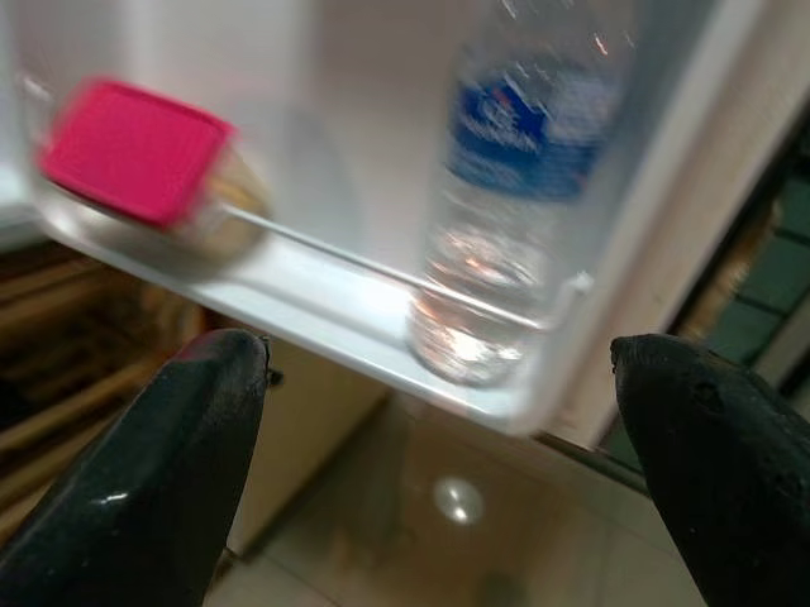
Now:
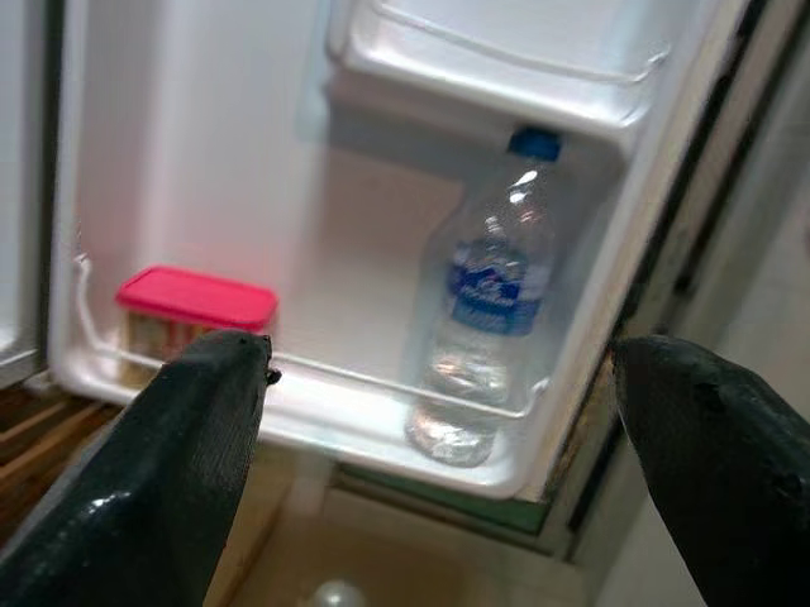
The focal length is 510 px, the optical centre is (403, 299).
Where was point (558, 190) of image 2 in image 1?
out of view
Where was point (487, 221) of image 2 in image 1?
[502, 6]
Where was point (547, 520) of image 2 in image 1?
hidden
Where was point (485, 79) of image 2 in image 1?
out of view
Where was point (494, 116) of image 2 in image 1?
out of view
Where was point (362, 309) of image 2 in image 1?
[366, 166]
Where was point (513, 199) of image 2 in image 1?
out of view
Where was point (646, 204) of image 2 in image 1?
out of view
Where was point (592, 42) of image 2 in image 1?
out of view
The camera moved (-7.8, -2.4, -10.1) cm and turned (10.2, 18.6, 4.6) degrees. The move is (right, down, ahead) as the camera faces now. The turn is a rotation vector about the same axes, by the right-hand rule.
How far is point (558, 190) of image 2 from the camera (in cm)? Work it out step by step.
In image 1: out of view, so can't triangulate
Depth by eye ≈ 28.7 cm
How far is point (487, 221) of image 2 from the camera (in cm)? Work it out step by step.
In image 1: (502, 6)
Lens distortion: small
Without the rotation = (502, 6) rotated by (-10.2, -18.6, -4.6) degrees = (315, 118)
Disparity in x = 315 - 487 = -172 px
Pixels from centre = 315 - 403 = -88 px
Depth = (focal length * move right - pixels from centre * move ahead) / disparity = (510 * (-7.8) - (-88) * (-10.1)) / (-172) = (-3978 - 888.8) / (-172) = -4866.8 / (-172) = 28.3 cm
